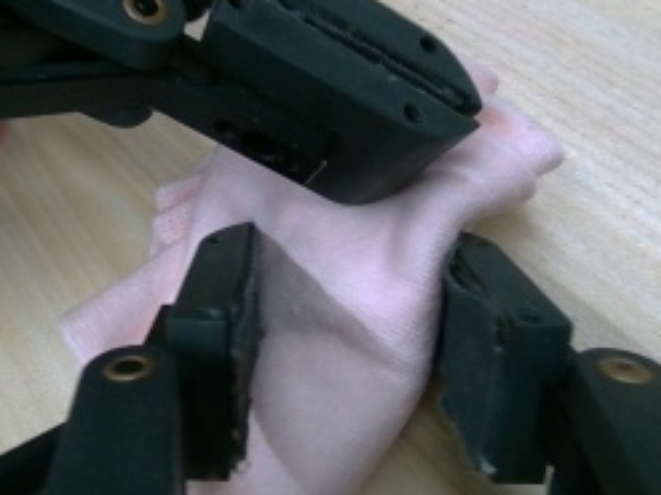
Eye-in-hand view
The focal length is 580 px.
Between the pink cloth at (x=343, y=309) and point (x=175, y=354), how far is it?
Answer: Approximately 26 millimeters.
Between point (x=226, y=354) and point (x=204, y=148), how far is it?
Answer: Approximately 81 millimeters.
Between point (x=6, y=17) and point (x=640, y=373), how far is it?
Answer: Approximately 81 millimeters.
